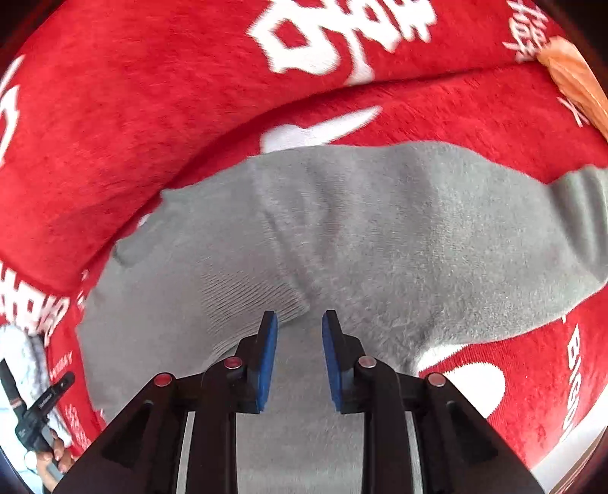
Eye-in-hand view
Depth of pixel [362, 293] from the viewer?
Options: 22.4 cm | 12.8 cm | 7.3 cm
12.8 cm
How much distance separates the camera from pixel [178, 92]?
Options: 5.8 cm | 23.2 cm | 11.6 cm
11.6 cm
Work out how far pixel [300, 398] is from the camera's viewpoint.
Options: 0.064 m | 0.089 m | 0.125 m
0.125 m
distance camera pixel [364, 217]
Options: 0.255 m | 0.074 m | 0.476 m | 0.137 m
0.137 m
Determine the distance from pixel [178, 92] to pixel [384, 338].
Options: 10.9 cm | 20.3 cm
20.3 cm
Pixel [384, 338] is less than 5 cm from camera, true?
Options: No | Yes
No
